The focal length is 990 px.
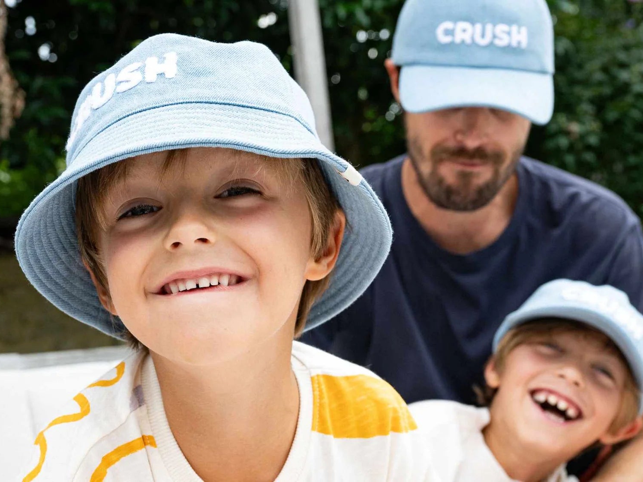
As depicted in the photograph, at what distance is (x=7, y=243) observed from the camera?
5.48m

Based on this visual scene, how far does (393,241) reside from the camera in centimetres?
250

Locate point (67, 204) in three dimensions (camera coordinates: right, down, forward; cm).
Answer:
(-39, -6, 148)

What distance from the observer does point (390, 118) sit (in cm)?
571

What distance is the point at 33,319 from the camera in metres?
5.53

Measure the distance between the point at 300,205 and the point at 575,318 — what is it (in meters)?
1.11

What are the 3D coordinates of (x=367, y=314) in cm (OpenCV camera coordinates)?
(11, 18, 248)

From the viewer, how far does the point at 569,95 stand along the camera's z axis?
5.70 meters

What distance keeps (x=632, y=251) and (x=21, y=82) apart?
3269mm

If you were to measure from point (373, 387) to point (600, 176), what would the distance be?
14.5 feet

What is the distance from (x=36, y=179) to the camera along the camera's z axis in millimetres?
5118

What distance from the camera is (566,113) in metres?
5.72

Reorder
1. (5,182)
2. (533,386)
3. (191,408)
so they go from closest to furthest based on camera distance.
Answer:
(191,408)
(533,386)
(5,182)

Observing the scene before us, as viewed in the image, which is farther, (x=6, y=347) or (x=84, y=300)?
(x=6, y=347)

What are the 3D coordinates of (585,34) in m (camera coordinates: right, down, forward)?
(1.56, -1.23, 6.00)

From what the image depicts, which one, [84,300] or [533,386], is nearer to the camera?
[84,300]

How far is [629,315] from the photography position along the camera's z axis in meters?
2.33

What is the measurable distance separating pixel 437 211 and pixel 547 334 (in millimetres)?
430

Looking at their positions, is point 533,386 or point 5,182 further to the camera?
point 5,182

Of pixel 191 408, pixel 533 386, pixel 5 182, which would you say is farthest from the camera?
pixel 5 182

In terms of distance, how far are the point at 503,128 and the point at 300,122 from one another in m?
1.22

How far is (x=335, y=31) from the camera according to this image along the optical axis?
517 cm

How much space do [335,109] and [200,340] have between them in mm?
4493
